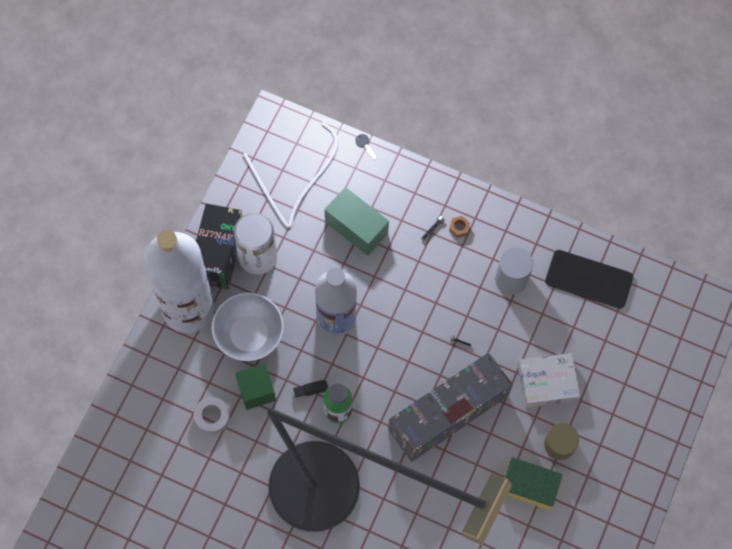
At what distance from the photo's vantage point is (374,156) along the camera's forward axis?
8.424ft

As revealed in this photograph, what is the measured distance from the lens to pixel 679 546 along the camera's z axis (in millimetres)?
3196

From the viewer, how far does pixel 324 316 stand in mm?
2374

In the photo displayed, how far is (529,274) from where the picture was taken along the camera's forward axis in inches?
95.41

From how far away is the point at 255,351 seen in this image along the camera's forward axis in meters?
2.432

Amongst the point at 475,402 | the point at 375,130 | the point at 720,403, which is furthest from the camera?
the point at 375,130

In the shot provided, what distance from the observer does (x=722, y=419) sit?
10.826 ft

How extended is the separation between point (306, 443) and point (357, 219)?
1.280 ft

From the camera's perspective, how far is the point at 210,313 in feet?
7.987

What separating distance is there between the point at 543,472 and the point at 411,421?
22.8cm

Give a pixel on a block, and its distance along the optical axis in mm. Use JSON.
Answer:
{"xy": [356, 221], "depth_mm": 2464}

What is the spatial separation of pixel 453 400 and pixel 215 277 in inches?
17.67

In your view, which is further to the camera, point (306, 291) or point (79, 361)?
point (79, 361)

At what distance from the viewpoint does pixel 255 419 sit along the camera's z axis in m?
2.398

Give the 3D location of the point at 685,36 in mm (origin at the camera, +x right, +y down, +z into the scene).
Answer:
(803, -598, 3652)

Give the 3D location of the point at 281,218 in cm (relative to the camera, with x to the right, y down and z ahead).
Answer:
(-14.6, -9.7, 251.9)

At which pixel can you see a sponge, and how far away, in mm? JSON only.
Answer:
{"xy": [533, 483], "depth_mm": 2333}

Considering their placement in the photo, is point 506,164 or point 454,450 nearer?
point 454,450

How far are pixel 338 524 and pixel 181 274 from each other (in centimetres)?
48.0
